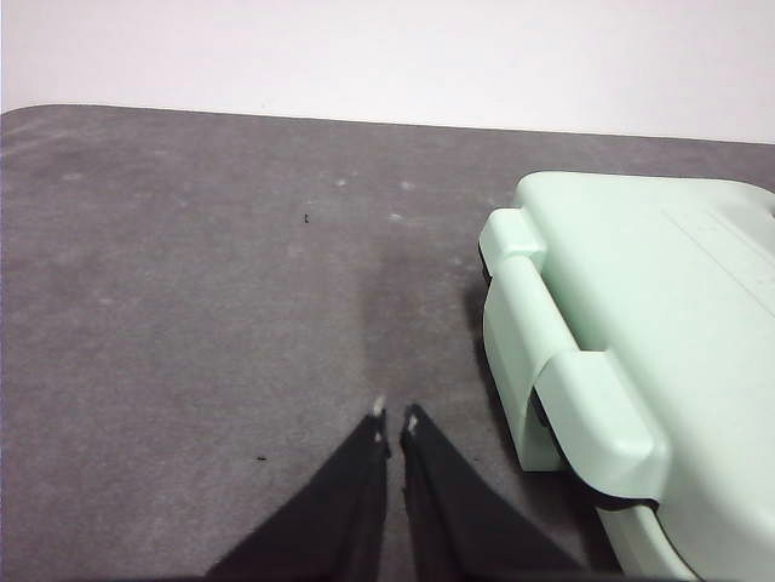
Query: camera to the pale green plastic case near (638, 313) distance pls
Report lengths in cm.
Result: around 22.0 cm
